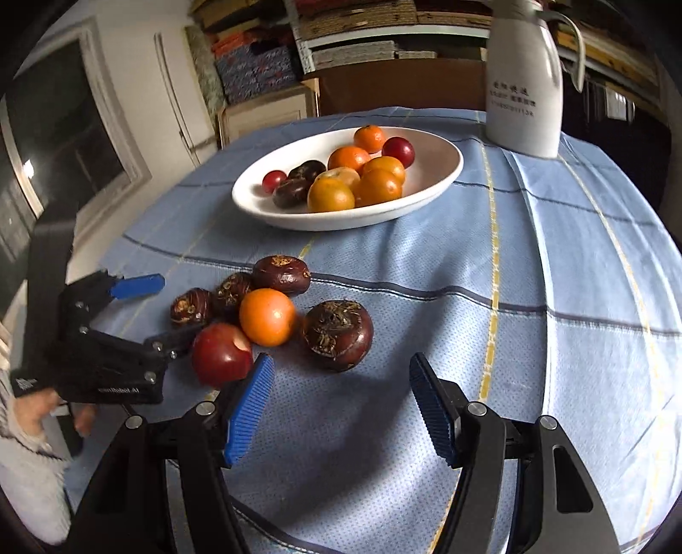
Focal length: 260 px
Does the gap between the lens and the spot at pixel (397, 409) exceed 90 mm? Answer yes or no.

Yes.

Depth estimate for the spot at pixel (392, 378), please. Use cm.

Depth: 13.6 cm.

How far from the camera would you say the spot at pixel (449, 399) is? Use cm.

It's 7.9 cm away.

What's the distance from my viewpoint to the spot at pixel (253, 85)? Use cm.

Its depth is about 110.4 cm.

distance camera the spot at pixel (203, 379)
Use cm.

12.9 cm.

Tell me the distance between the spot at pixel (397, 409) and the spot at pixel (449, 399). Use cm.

Estimated: 5.1 cm.

